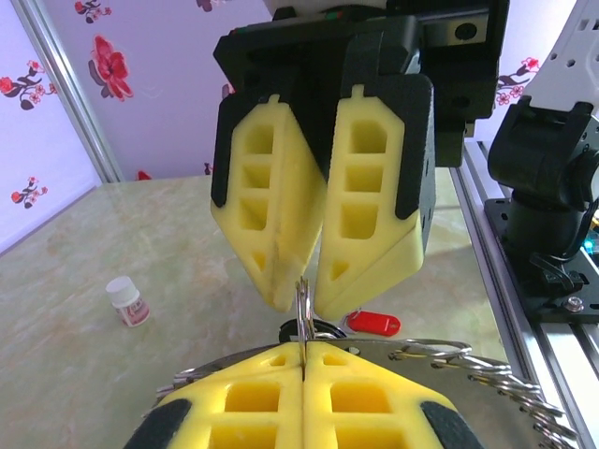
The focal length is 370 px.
Prompt: The small red key to the right of fingertips?
A: No B: Yes
Response: B

Prompt: Determine if the small red key sits right or left of the small white bottle in the picture.
A: left B: right
Response: B

